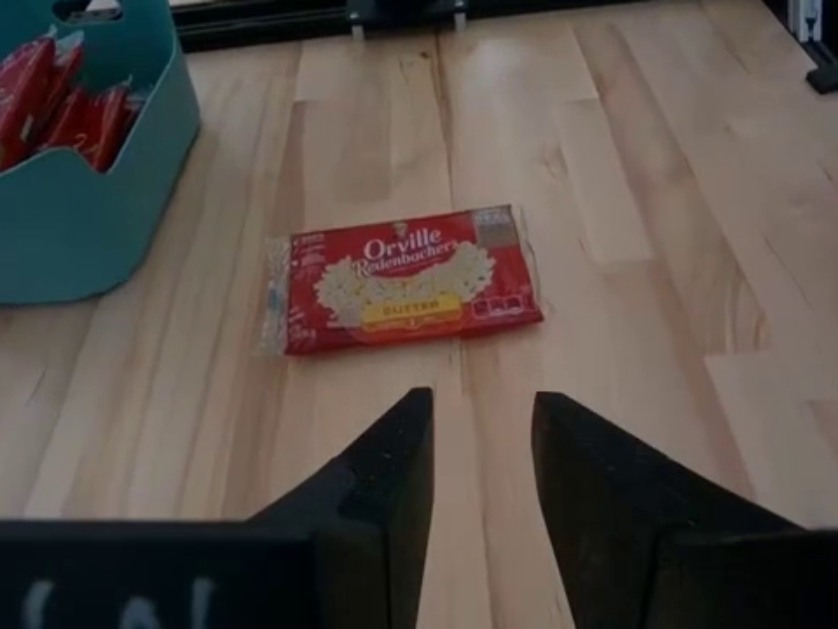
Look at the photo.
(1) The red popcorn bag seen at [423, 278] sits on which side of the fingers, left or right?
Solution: left
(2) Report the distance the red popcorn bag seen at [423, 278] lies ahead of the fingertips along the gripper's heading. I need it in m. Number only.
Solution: 0.259
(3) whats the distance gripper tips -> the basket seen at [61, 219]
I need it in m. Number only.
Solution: 0.345
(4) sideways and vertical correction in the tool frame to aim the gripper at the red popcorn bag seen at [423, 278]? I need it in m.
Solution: left by 0.022, down by 0.045
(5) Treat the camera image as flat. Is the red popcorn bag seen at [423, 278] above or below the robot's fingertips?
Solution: above
